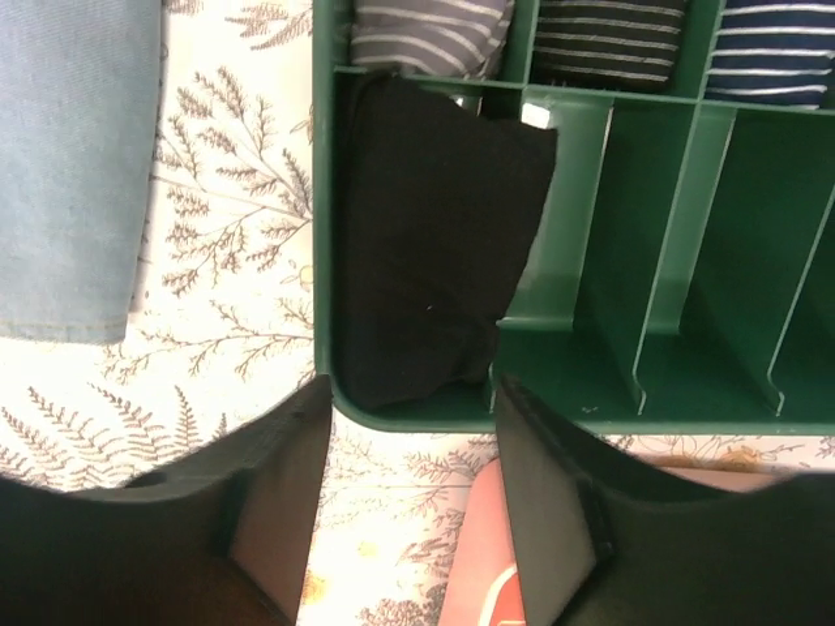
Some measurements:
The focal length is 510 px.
Which horizontal direction in the frame leads the green tray at (673, 305) to the floral cloth at (218, 344)? Left.
The floral cloth at (218, 344) is the goal: which vertical direction on screen gets the black fabric at (441, 192) there? Down.
Which way across the photo must the black fabric at (441, 192) be dragged so that it reaches the green tray at (673, 305)? Answer right or left. Right.
To reach the floral cloth at (218, 344), which is stationary, would the black fabric at (441, 192) move closer to the camera or farther from the camera? Farther.
Is the black fabric at (441, 192) narrow enough to fit between fingers with a 110 mm opening? Yep.
The green tray at (673, 305) stays put while the black fabric at (441, 192) is moved to it. Is that move closer to the camera or farther from the camera? Farther.
